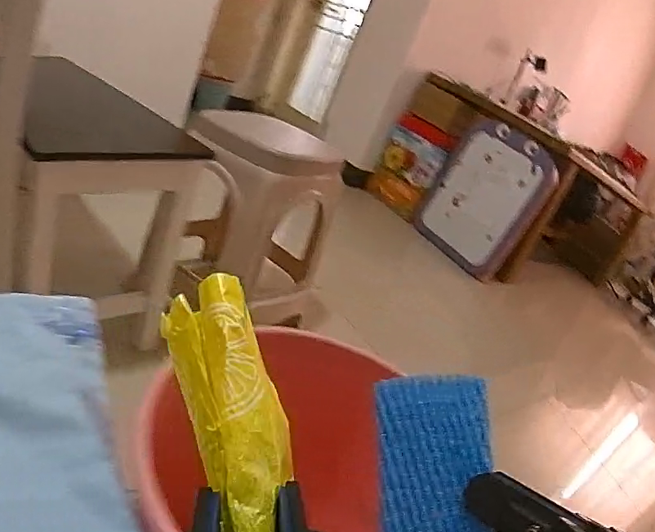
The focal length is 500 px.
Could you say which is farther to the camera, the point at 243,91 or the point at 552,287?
the point at 243,91

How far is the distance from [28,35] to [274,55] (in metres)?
2.975

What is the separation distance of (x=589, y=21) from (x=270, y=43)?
2.331 meters

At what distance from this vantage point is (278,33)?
3149 millimetres

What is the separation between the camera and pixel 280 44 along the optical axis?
3167mm

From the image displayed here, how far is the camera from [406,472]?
7.79 inches

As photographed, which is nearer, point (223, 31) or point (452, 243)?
point (452, 243)

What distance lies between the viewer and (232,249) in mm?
1000

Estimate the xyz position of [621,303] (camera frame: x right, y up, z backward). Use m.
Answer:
(2.359, -0.173, -3.534)

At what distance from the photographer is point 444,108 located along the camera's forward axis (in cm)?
243.7

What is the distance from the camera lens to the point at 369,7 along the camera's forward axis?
2.516 metres

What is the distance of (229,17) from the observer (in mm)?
2944

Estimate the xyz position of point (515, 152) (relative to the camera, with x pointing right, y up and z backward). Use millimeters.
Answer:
(882, 556, -2208)

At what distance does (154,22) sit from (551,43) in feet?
8.500

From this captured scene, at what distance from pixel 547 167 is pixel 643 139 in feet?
9.737

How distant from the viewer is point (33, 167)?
61.4 cm

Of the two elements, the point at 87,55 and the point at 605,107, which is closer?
the point at 87,55
